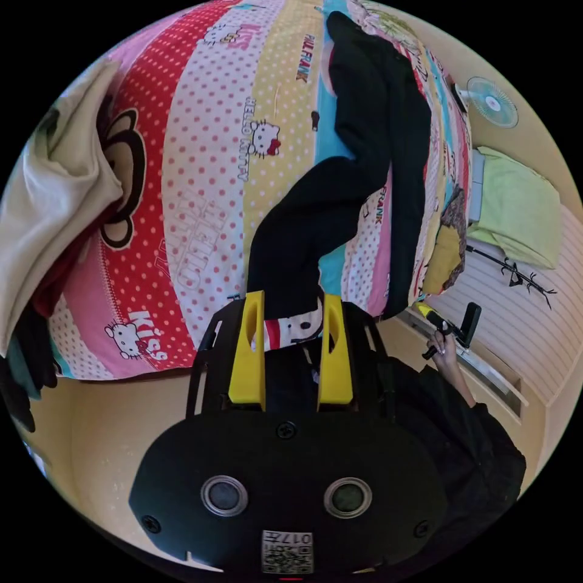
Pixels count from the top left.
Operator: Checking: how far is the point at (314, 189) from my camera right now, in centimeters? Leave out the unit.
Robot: 24
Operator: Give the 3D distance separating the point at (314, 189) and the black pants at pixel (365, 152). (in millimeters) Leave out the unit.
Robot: 149
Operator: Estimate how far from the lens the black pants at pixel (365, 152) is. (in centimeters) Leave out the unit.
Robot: 24
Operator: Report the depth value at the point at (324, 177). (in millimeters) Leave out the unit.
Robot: 234
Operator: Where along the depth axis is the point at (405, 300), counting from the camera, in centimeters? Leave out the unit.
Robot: 54
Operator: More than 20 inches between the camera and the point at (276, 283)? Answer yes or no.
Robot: no
